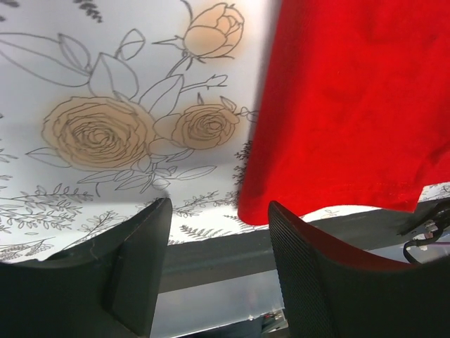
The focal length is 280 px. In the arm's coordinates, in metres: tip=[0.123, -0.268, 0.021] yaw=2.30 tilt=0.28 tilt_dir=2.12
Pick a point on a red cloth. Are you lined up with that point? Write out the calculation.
Red cloth: at (354, 126)
Where the gripper would land: (212, 190)
Offset right in the image ≈ 0.068 m
Offset up in the image ≈ 0.039 m
Image right, in the arm's axes = (cos(yaw), sin(yaw)) = (cos(2.30), sin(2.30)) = (-0.666, 0.746)
Image up, in the arm's axes = (-sin(yaw), cos(yaw)) = (-0.746, -0.666)
Move = offset right × image right + offset up × image up = 0.068 × (-0.666, 0.746) + 0.039 × (-0.746, -0.666) = (-0.074, 0.025) m
Goal = tip + move = (0.123, -0.268) + (-0.074, 0.025) = (0.049, -0.243) m
Distance to move = √((-0.074)² + 0.025²) = 0.078 m
Lined up (within 0.02 m)? 0.078 ≥ 0.02, so no
